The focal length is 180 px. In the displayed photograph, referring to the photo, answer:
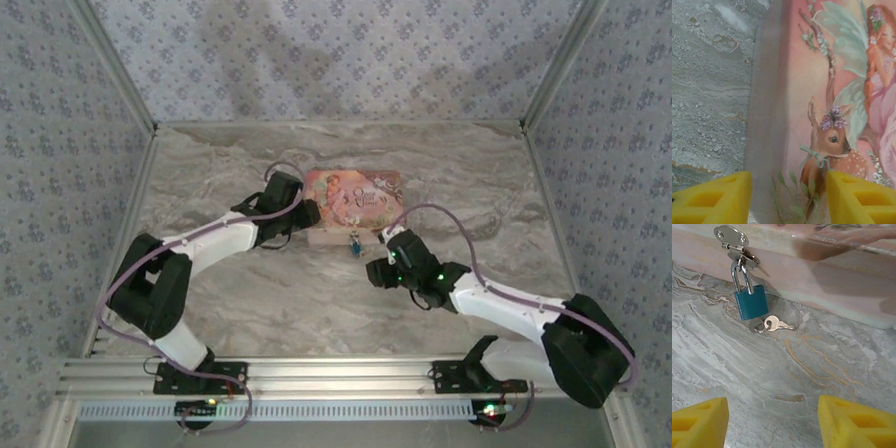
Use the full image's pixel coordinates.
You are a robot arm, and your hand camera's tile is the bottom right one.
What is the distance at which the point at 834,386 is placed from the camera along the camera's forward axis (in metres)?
0.149

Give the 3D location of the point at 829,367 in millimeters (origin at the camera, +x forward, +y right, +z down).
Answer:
(153, 37, 26)

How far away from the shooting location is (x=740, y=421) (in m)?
0.150

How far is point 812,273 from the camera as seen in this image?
11.3 centimetres

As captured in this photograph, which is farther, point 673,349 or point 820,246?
point 673,349

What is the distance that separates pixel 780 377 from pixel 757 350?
32mm

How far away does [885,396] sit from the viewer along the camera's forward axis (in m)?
0.143

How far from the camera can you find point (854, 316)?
0.151 metres

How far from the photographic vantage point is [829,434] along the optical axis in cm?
8.0

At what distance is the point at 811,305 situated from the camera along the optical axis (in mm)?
163

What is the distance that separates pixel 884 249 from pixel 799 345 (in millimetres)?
97

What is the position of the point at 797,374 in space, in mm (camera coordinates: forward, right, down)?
(155, 11, 32)

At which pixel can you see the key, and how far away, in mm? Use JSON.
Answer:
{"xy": [775, 324], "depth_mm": 168}

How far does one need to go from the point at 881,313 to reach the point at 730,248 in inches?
4.31

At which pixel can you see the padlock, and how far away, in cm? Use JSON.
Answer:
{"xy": [751, 302], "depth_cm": 14.7}

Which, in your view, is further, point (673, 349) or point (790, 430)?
point (673, 349)

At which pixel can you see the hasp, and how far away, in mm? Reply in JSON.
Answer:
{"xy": [729, 235], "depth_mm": 102}

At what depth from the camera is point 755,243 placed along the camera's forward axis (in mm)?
102

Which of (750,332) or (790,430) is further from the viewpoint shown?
(750,332)

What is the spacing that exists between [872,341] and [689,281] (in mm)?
193
